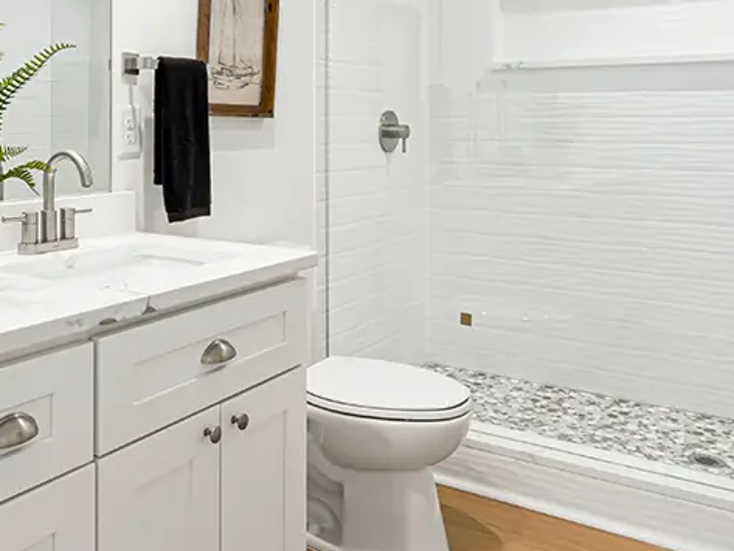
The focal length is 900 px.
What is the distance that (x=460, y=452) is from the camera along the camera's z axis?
2.78 metres

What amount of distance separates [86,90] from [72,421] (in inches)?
41.1

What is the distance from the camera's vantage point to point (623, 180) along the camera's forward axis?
10.7ft

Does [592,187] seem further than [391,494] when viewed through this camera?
Yes

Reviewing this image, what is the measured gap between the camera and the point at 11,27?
5.89 ft

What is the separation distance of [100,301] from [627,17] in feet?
8.19

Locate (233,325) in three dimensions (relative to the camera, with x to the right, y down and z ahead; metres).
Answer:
(-0.24, 0.09, 1.57)

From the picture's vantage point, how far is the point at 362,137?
10.3 feet

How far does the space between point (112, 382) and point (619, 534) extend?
172cm

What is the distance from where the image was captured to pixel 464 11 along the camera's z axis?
3.33m

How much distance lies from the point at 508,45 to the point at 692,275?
1.03 meters

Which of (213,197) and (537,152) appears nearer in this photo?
(213,197)

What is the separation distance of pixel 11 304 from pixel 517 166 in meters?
2.37

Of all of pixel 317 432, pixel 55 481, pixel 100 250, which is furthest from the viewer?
pixel 317 432

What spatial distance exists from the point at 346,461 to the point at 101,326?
110 cm

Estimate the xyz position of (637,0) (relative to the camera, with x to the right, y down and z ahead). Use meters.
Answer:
(0.91, -0.94, 3.19)

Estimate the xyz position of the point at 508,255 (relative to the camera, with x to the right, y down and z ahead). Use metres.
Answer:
(0.51, -0.08, 3.41)

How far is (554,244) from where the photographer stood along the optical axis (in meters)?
3.35

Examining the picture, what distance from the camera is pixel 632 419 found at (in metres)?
3.10

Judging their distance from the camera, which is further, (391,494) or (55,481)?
(391,494)

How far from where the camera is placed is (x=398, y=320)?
11.2ft

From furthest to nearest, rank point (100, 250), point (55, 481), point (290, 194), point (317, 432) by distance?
1. point (290, 194)
2. point (317, 432)
3. point (100, 250)
4. point (55, 481)

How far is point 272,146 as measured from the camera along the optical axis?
270 cm
